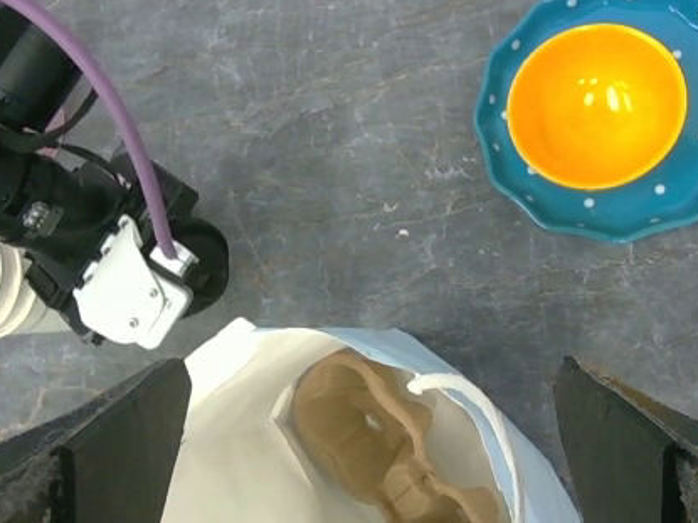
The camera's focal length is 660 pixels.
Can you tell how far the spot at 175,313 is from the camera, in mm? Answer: I'd say 384 mm.
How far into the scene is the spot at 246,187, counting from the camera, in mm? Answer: The camera is 580 mm from the spot at 246,187.
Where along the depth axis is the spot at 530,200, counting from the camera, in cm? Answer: Somewhere near 48.0 cm.
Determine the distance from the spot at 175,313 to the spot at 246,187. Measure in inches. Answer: About 8.6 in apart.
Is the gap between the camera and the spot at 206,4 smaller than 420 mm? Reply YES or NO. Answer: NO
